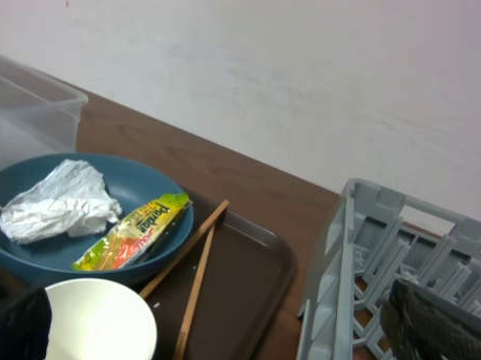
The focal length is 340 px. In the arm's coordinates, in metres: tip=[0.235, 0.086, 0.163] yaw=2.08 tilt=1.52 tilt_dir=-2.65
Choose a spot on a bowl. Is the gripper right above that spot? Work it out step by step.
Bowl: pixel (86, 305)
Where the gripper would land: below the image
Gap right in the image ≈ -0.055 m
Gap up in the image ≈ 0.075 m
Image right, in the arm's axes = (cos(yaw), sin(yaw)) = (cos(2.08), sin(2.08)) = (-0.487, 0.873)
Image up, in the arm's axes = (-sin(yaw), cos(yaw)) = (-0.873, -0.487)
Move = gap right × image right + gap up × image up = -0.055 × (-0.487, 0.873) + 0.075 × (-0.873, -0.487) = (-0.039, -0.085) m
Target = tip + move = (0.235, 0.086) + (-0.039, -0.085) = (0.196, 0.001) m
Distance to move = √((-0.039)² + (-0.085)²) = 0.094 m
Lined up (within 0.02 m)? 0.094 ≥ 0.02, so no
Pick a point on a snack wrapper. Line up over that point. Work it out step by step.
Snack wrapper: pixel (124, 245)
Where the gripper would land: below the image
Gap right in the image ≈ -0.056 m
Gap up in the image ≈ 0.194 m
Image right, in the arm's axes = (cos(yaw), sin(yaw)) = (cos(2.08), sin(2.08)) = (-0.487, 0.873)
Image up, in the arm's axes = (-sin(yaw), cos(yaw)) = (-0.873, -0.487)
Move = gap right × image right + gap up × image up = -0.056 × (-0.487, 0.873) + 0.194 × (-0.873, -0.487) = (-0.142, -0.143) m
Target = tip + move = (0.235, 0.086) + (-0.142, -0.143) = (0.093, -0.057) m
Distance to move = √((-0.142)² + (-0.143)²) = 0.202 m
Already lined up (within 0.02 m)? 0.202 ≥ 0.02, so no
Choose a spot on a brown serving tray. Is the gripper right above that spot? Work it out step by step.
Brown serving tray: pixel (250, 272)
Where the gripper would land: below the image
Gap right in the image ≈ 0.077 m
Gap up in the image ≈ 0.215 m
Image right, in the arm's axes = (cos(yaw), sin(yaw)) = (cos(2.08), sin(2.08)) = (-0.487, 0.873)
Image up, in the arm's axes = (-sin(yaw), cos(yaw)) = (-0.873, -0.487)
Move = gap right × image right + gap up × image up = 0.077 × (-0.487, 0.873) + 0.215 × (-0.873, -0.487) = (-0.225, -0.037) m
Target = tip + move = (0.235, 0.086) + (-0.225, -0.037) = (0.010, 0.049) m
Distance to move = √((-0.225)² + (-0.037)²) = 0.228 m
Lined up (within 0.02 m)? 0.228 ≥ 0.02, so no
